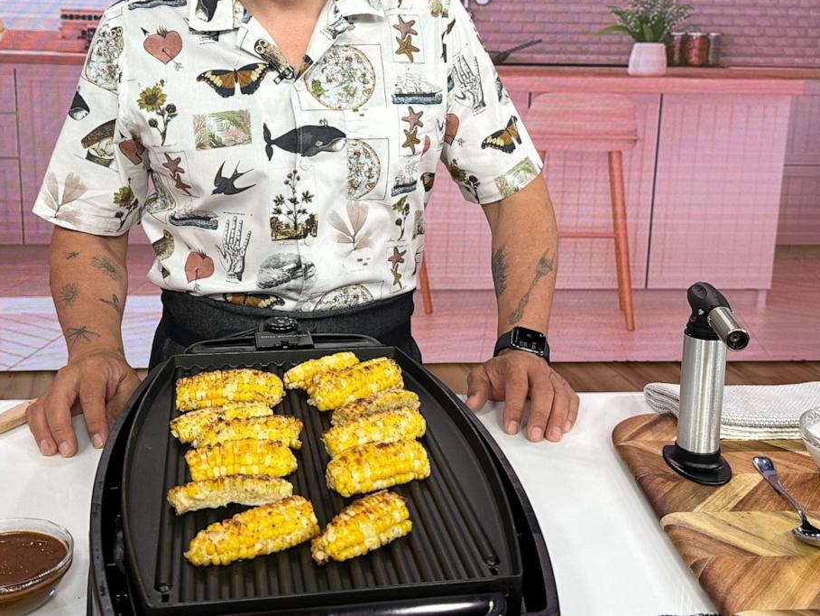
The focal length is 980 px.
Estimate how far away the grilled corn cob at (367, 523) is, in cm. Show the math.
Endpoints: (311, 551), (407, 507)
True size ≈ 8.4 cm
Size in pixels = √((407 − 311)² + (551 − 507)²) = 106 px
Distance from the camera = focal length × true size / size in pixels = 980 × 8.4 / 106 = 77.7 cm
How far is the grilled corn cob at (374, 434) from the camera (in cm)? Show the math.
Endpoints: (323, 442), (424, 420)
True size ≈ 9.9 cm
Size in pixels = √((424 − 323)² + (442 − 420)²) = 103 px
Distance from the camera = focal length × true size / size in pixels = 980 × 9.9 / 103 = 94.2 cm
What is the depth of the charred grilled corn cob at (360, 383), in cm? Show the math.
Endpoints: (307, 401), (401, 370)
True size ≈ 10.6 cm
Size in pixels = √((401 − 307)² + (401 − 370)²) = 99 px
Distance from the camera = focal length × true size / size in pixels = 980 × 10.6 / 99 = 104.9 cm
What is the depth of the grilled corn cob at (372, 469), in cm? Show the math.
Endpoints: (326, 480), (428, 454)
True size ≈ 9.4 cm
Size in pixels = √((428 − 326)² + (480 − 454)²) = 105 px
Distance from the camera = focal length × true size / size in pixels = 980 × 9.4 / 105 = 87.7 cm
